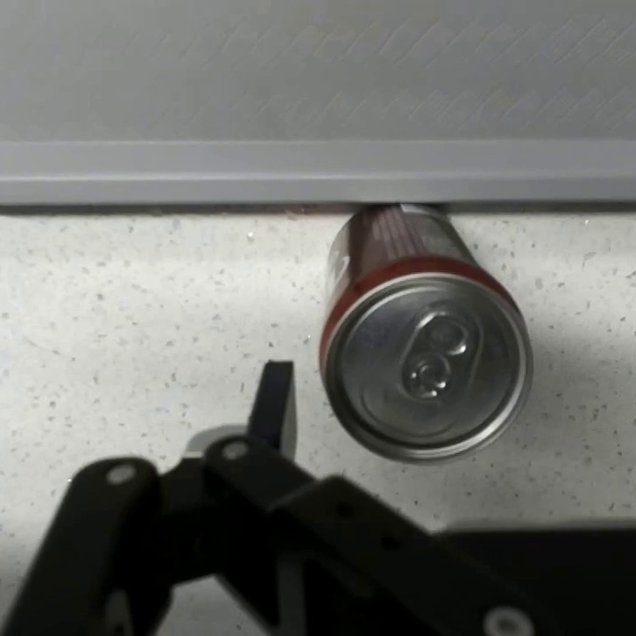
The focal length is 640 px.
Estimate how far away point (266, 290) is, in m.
0.27
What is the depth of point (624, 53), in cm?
23.5
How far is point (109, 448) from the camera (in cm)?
29.2
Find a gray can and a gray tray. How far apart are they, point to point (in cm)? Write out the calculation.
Gray can: at (426, 365), depth ≈ 16.8 cm
Gray tray: at (21, 100), depth ≈ 24.0 cm
Offset across the image ≈ 16.9 cm
Depth offset = 24.0 - 16.8 = 7.2 cm
Total distance = √(offset across the image² + depth offset²) = √(16.9² + 7.2²) = 18.4 cm
